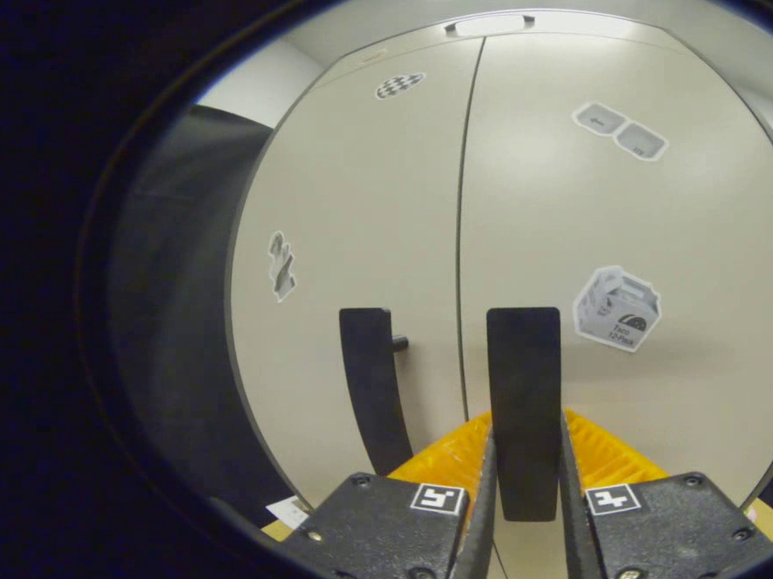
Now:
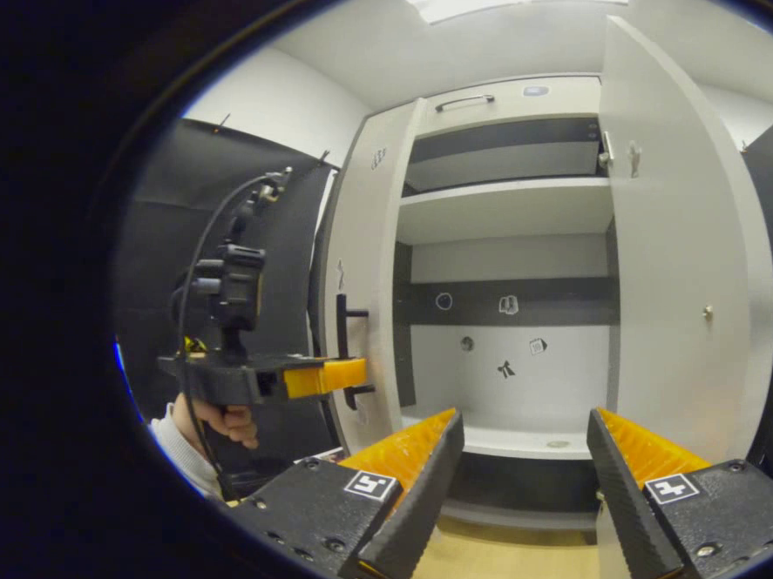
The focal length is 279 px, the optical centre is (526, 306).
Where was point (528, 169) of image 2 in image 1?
hidden
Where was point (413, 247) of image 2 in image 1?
hidden
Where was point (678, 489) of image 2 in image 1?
on the gripper
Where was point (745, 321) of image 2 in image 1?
moved
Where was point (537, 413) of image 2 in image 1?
hidden
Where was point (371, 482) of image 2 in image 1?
on the gripper
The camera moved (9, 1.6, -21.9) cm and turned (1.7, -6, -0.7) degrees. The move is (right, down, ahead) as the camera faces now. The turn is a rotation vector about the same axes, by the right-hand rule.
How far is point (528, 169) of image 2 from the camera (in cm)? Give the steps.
Same point in image 1: hidden, so can't triangulate
Depth: about 57.1 cm
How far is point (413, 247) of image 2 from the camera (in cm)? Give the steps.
Same point in image 1: hidden, so can't triangulate
Depth: about 72.4 cm
